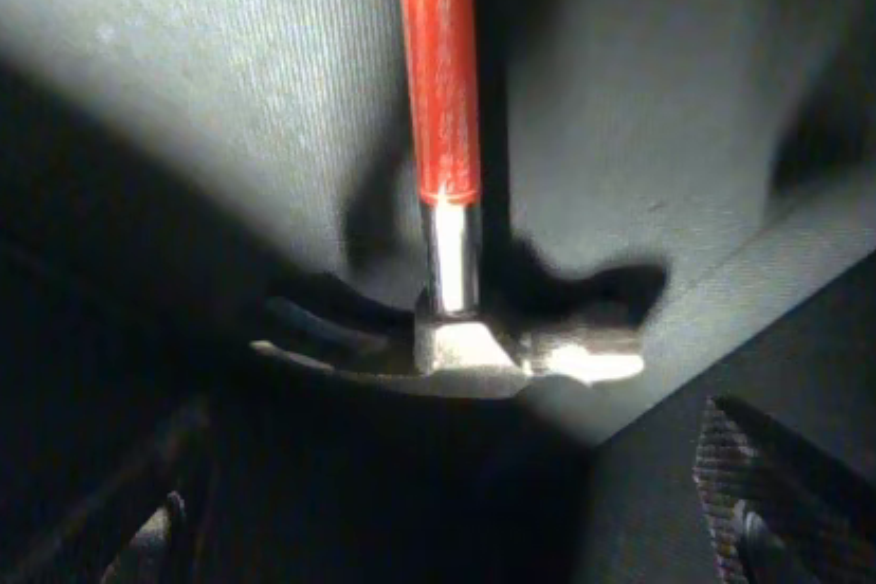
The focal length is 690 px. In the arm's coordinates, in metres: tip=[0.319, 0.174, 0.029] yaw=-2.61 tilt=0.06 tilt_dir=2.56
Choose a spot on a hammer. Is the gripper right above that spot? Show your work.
Hammer: at (455, 350)
Spot straight below the gripper: (448, 321)
Gap right in the image ~ 0.001 m
Gap up in the image ~ -0.008 m
Image right, in the arm's axes = (cos(yaw), sin(yaw)) = (cos(-2.61), sin(-2.61)) = (-0.862, -0.507)
Image up, in the arm's axes = (-sin(yaw), cos(yaw)) = (0.507, -0.862)
Move = gap right * image right + gap up * image up = 0.001 * (-0.862, -0.507) + (-0.008) * (0.507, -0.862) = (-0.005, 0.006) m
Goal = tip + move = (0.319, 0.174) + (-0.005, 0.006) = (0.314, 0.180) m
Distance to move = sqrt((-0.005)**2 + 0.006**2) = 0.008 m
Lined up (within 0.02 m)? 0.008 < 0.02, so yes
